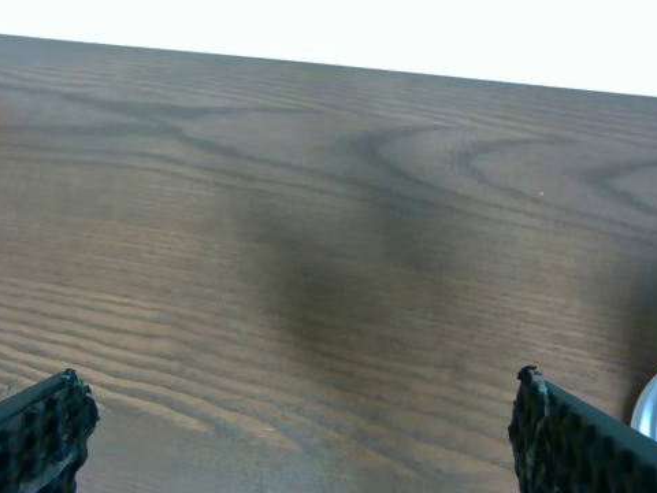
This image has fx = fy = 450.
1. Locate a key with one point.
key not found
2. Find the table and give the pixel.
(316, 289)
